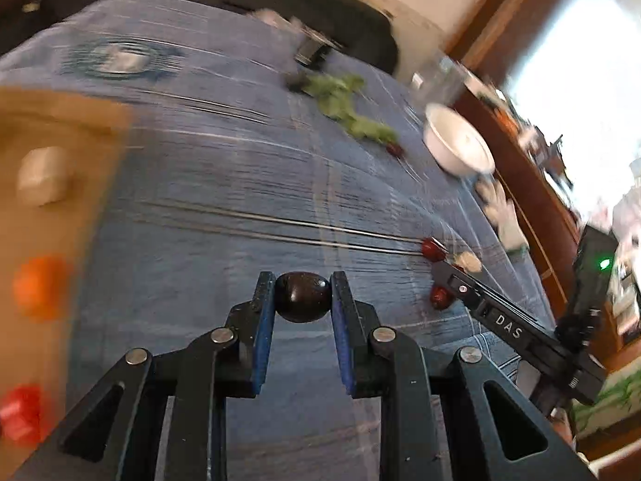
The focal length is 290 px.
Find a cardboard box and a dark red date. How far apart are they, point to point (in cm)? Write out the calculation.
Cardboard box: at (86, 190), depth ≈ 15.1 cm
Dark red date: at (303, 298), depth ≈ 10.8 cm
Difference across the image ≈ 15.2 cm
Depth difference = 15.1 − 10.8 = 4.3 cm
Total distance = √(difference across the image² + depth difference²) = √(15.2² + 4.3²) = 15.8 cm
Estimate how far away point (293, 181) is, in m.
0.243
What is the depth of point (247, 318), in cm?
8.7
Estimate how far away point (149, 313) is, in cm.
13.2
